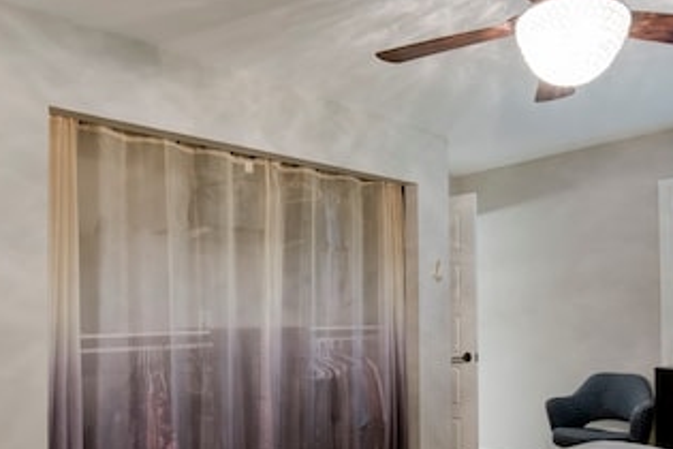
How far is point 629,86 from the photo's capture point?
3165mm

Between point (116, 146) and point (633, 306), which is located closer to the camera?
point (116, 146)

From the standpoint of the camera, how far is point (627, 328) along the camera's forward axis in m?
3.88

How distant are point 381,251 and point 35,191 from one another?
6.37 feet

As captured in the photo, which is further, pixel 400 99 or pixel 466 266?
pixel 466 266

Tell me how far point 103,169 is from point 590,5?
7.38 feet

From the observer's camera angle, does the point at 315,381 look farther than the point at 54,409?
Yes

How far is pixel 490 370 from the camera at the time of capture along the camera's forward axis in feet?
15.6

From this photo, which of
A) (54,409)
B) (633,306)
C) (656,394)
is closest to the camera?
(54,409)

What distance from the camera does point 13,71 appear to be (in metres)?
2.63

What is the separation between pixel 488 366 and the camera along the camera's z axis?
4793mm

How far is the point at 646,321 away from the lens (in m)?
3.79

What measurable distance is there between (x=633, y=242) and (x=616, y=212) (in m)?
0.25

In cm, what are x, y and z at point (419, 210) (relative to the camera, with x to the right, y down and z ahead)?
(55, -8, 390)

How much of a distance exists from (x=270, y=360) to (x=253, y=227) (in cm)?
72

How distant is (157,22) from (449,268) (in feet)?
7.50

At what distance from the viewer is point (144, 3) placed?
260cm

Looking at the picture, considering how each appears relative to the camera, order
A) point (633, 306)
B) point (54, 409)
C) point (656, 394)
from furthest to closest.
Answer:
point (633, 306), point (656, 394), point (54, 409)

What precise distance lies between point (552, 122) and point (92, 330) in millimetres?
2845

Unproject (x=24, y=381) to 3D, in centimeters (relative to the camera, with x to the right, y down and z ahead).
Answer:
(-117, 62, 247)

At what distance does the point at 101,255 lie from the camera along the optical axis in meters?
2.98

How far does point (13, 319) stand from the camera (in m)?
2.48

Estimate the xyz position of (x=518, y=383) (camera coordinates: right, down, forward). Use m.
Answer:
(1.43, 1.25, 4.55)
